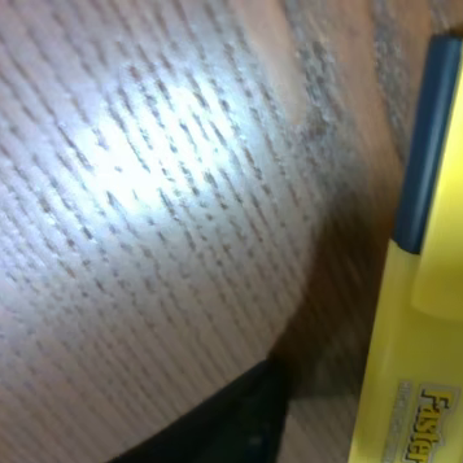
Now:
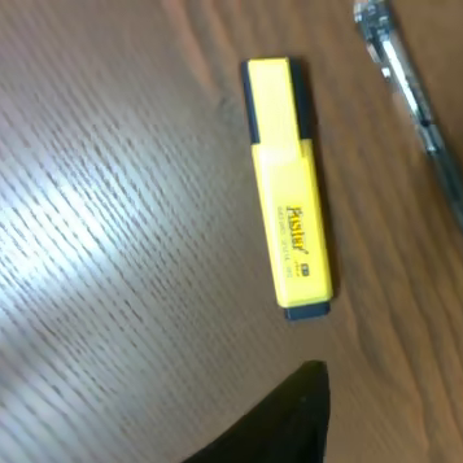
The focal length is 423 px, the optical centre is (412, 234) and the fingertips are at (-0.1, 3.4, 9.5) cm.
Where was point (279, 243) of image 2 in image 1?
[382, 444]
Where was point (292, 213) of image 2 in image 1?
[429, 403]
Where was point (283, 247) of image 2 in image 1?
[385, 452]
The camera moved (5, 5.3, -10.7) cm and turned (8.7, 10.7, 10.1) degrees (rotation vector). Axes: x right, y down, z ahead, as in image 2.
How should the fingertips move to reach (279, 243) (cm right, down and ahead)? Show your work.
Same point in image 1: (382, 444)
Lens distortion: small
With the camera's turn undone = (382, 444) rotated by (-8.7, -10.7, -10.1) degrees = (343, 547)
Parallax in y = 547 - 243 = 304 px
Pixels from centre = 547 - 234 = 313 px
Depth = (focal length * move down - pixels from centre * move ahead) / parallax = (423 * 5.3 - 313 * (-10.7)) / 304 = (2241.9 - (-3349.1)) / 304 = 5591 / 304 = 18.4 cm
Right of the camera = (x - centre x) * depth / focal length = (279 - 412) * 18.4 / 423 = -5.8 cm
Down from the camera = (y - centre y) * depth / focal length = (243 - 234) * 18.4 / 423 = 0.4 cm
From the fingertips = (right, down, depth) - fingertips = (-5.8, 0.4, 18.4) - (-0.1, 3.4, 9.5) = (-5.7, -3.0, 8.9) cm
Is that point where the fingertips would close? no
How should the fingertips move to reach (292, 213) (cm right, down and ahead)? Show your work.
Same point in image 1: (429, 403)
Lens distortion: small
With the camera's turn undone = (429, 403) rotated by (-8.7, -10.7, -10.1) degrees = (386, 484)
Parallax in y = 484 - 213 = 271 px
Pixels from centre = 484 - 234 = 250 px
Depth = (focal length * move down - pixels from centre * move ahead) / parallax = (423 * 5.3 - 250 * (-10.7)) / 271 = (2241.9 - (-2675)) / 271 = 4916.9 / 271 = 18.1 cm
Right of the camera = (x - centre x) * depth / focal length = (292 - 412) * 18.1 / 423 = -5.1 cm
Down from the camera = (y - centre y) * depth / focal length = (213 - 234) * 18.1 / 423 = -0.9 cm
From the fingertips = (right, down, depth) - fingertips = (-5.1, -0.9, 18.1) - (-0.1, 3.4, 9.5) = (-5.0, -4.3, 8.6) cm
Is that point where the fingertips would close? no
